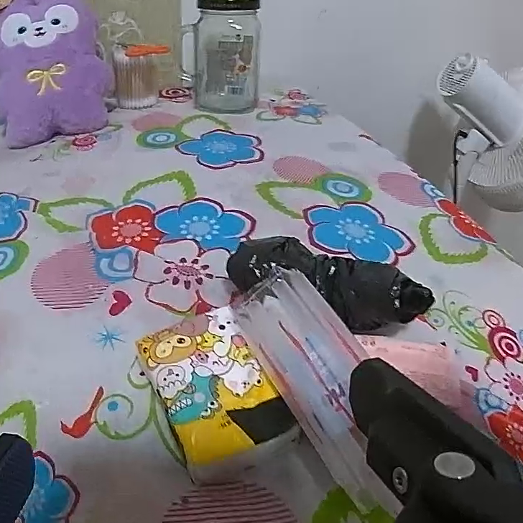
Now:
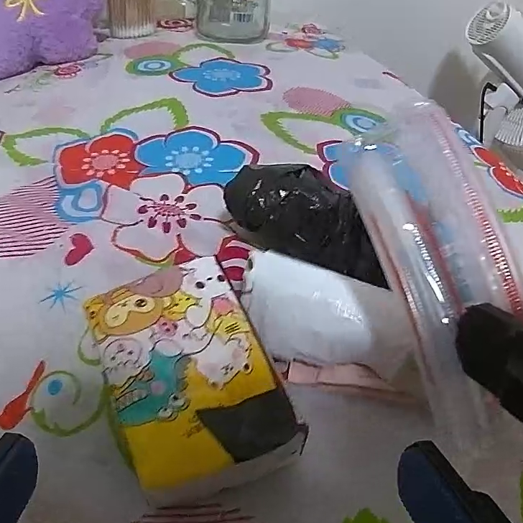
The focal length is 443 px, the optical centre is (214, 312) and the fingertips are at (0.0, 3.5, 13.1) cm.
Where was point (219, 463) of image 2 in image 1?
[244, 445]
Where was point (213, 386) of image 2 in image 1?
[236, 395]
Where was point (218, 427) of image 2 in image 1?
[242, 422]
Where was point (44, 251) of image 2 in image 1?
[91, 305]
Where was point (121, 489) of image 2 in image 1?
[170, 473]
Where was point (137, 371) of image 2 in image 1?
[183, 386]
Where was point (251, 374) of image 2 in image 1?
[262, 386]
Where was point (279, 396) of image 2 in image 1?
[281, 401]
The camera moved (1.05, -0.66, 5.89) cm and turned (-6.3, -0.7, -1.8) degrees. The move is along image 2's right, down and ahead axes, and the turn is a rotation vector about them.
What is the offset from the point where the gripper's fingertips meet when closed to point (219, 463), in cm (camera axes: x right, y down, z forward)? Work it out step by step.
In image 1: (244, 445)
Lens distortion: small
With the camera's turn undone = (244, 445) rotated by (6.3, 0.7, 1.8) degrees = (245, 394)
Disparity in y = 394 − 463 = -69 px
Pixels from centre = 394 − 312 = 82 px
Depth = (focal length × move down − pixels from centre × move ahead) / disparity = (443 × (-0.66) − 82 × 5.89) / (-69) = (-292.38 − 482.98) / (-69) = -775.36 / (-69) = 11.2 cm
Right of the camera ≈ 0.1 cm
Down from the camera ≈ 4.0 cm
Offset = (right, down, depth) − fingertips = (0.1, 4.0, 11.2) − (0.0, 3.5, 13.1) = (0.1, 0.5, -1.9) cm
Between the fingers? yes
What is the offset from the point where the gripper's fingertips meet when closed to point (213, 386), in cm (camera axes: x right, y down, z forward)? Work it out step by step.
In image 1: (236, 395)
Lens distortion: small
With the camera's turn undone = (236, 395) rotated by (6.3, 0.7, 1.8) degrees = (239, 346)
Disparity in y = 346 − 386 = -40 px
Pixels from centre = 346 − 312 = 34 px
Depth = (focal length × move down − pixels from centre × move ahead) / disparity = (443 × (-0.66) − 34 × 5.89) / (-40) = (-292.38 − 200.26) / (-40) = -492.64 / (-40) = 12.3 cm
Right of the camera = (x − centre x) × depth / focal length = (213 − 214) × 12.3 / 443 = 0.0 cm
Down from the camera = (y − centre y) × depth / focal length = (386 − 312) × 12.3 / 443 = 2.1 cm
Offset = (right, down, depth) − fingertips = (0.0, 2.1, 12.3) − (0.0, 3.5, 13.1) = (0.0, -1.4, -0.8) cm
Between the fingers? maybe
